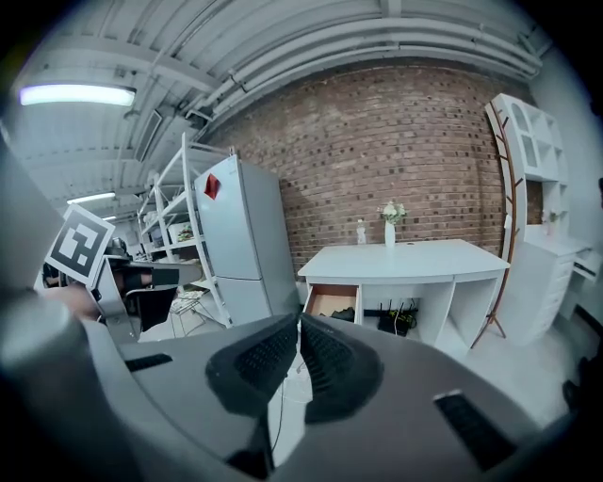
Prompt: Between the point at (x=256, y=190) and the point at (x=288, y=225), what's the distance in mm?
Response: 525 mm

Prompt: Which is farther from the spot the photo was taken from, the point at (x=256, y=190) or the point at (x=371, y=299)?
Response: the point at (x=371, y=299)

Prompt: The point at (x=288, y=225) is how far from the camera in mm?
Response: 1408 mm

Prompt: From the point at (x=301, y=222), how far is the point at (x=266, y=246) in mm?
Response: 463 mm

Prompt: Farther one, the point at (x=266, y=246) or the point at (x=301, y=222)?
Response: the point at (x=301, y=222)

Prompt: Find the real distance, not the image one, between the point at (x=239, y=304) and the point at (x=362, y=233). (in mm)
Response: 1133 mm

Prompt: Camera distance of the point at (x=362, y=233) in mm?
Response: 1027 mm

